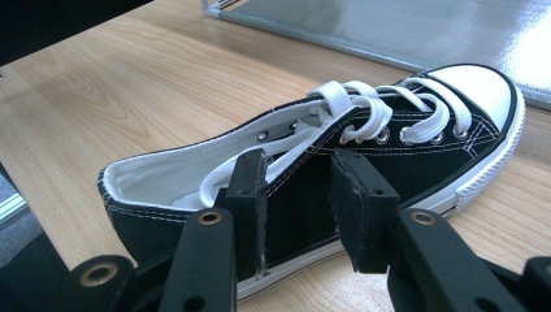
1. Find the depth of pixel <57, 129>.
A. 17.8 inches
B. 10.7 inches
B
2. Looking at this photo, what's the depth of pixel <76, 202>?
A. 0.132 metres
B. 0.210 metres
B
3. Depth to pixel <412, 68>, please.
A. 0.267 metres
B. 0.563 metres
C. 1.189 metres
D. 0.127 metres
A
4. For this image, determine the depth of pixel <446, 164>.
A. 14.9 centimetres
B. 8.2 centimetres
A
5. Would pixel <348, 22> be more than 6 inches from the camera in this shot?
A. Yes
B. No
A
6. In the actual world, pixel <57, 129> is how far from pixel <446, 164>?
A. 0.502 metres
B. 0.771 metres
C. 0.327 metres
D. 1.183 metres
C
